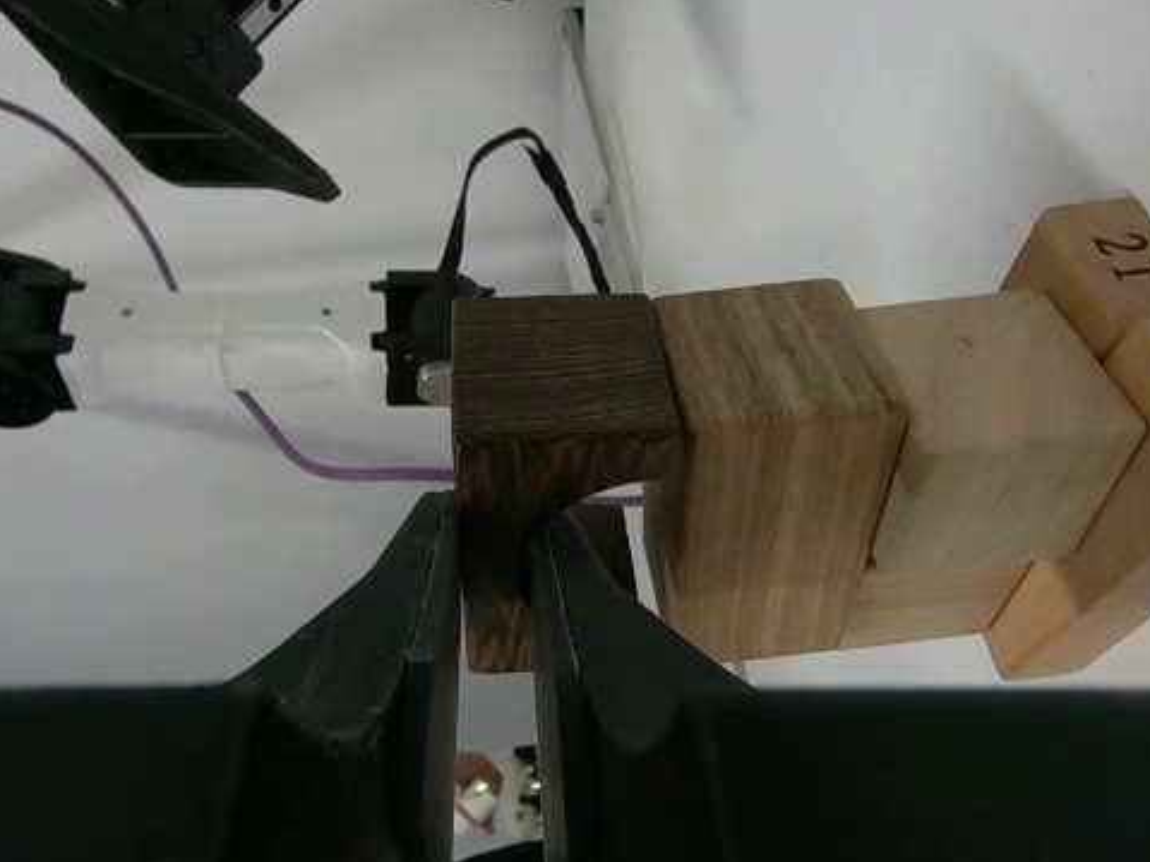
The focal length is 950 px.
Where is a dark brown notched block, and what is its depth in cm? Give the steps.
Location: (565, 399)
Opposite edges: (456, 487), (648, 478)
Size in pixels = √((648 − 456)² + (487 − 478)²) = 192 px
True size ≈ 2.5 cm
Distance = focal length × true size / size in pixels = 950 × 2.5 / 192 = 12.4 cm
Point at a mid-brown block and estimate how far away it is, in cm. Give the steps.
Location: (767, 507)
Opposite edges: (674, 466), (892, 475)
Size in pixels = √((892 − 674)² + (475 − 466)²) = 218 px
True size ≈ 3.1 cm
Distance = focal length × true size / size in pixels = 950 × 3.1 / 218 = 13.5 cm
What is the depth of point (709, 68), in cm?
37.2
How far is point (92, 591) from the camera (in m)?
1.475
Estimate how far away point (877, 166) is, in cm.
22.7
